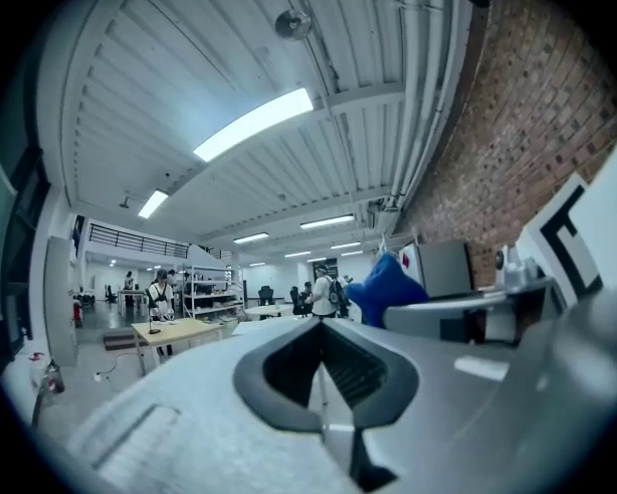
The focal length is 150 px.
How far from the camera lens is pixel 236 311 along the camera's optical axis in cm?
473.3

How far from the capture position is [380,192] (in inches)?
100.08

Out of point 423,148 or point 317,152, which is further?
point 317,152

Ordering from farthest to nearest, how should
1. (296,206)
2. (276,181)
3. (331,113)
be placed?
(296,206)
(276,181)
(331,113)

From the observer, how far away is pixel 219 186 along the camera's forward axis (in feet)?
7.057

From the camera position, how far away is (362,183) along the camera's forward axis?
247.2 cm

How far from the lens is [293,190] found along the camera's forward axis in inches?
100.76

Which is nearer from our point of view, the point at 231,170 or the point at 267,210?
the point at 231,170

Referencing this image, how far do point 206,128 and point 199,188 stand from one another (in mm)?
1210

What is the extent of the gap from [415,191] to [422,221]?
0.521m

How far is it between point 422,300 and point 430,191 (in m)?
2.244

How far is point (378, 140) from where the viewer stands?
5.018 feet

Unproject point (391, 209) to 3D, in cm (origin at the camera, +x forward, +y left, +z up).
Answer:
(271.6, -165.2, 74.2)

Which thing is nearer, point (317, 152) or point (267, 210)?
point (317, 152)

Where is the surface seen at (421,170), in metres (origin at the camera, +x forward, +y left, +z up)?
(1.589, -1.514, 1.029)

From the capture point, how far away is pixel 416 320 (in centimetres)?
9.2

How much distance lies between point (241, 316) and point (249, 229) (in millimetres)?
2873

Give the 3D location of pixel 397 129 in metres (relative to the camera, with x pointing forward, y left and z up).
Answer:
(1.332, -1.040, 1.395)

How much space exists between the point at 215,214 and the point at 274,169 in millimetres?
1936

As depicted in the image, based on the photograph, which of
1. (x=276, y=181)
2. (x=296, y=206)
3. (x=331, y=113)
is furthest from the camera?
(x=296, y=206)

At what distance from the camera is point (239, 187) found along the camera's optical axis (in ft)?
7.463

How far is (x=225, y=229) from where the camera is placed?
150.81 inches

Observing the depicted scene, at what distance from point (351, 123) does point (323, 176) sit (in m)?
0.981
